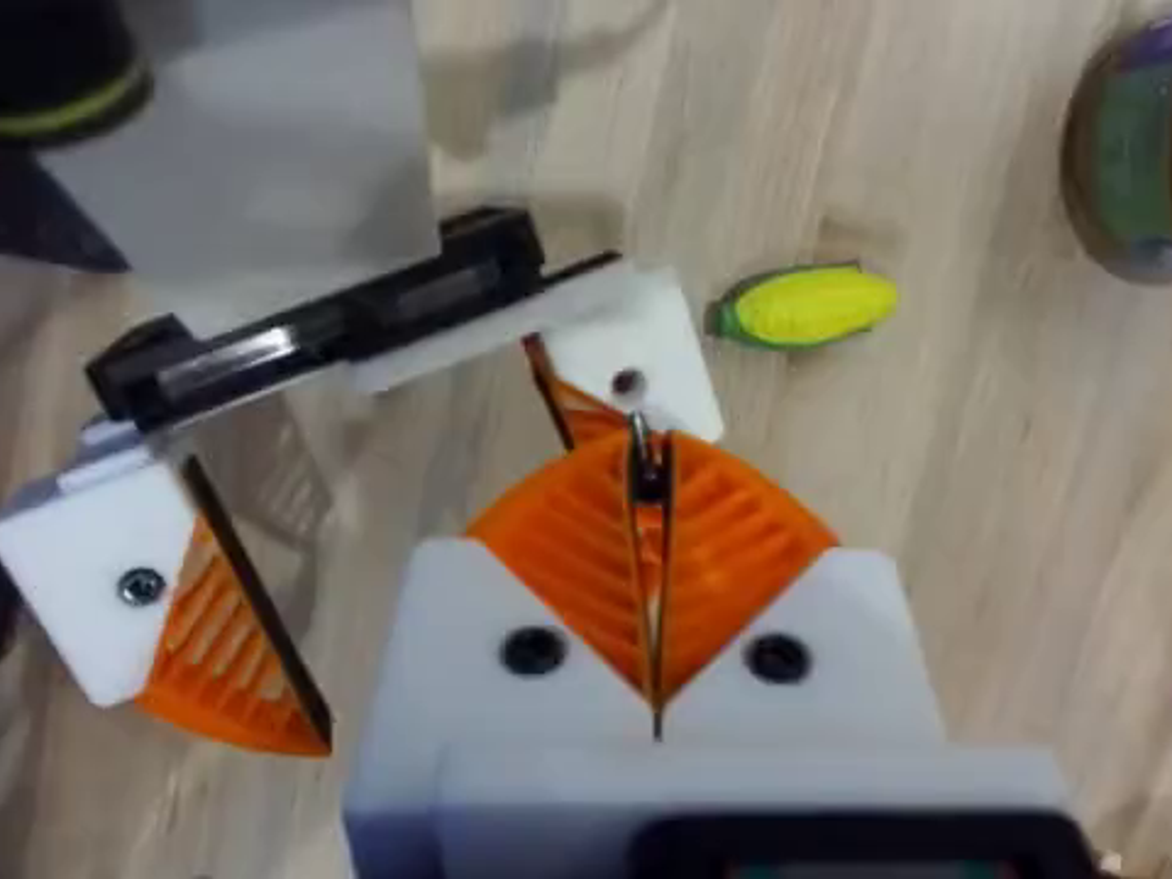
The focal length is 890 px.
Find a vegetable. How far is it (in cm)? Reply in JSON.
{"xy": [804, 308], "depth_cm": 40.6}
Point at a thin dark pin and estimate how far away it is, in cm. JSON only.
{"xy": [640, 452], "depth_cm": 19.1}
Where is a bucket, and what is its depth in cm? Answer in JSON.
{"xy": [1163, 169], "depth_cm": 39.5}
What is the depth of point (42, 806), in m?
0.402
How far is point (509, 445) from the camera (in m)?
0.416
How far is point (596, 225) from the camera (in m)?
0.404
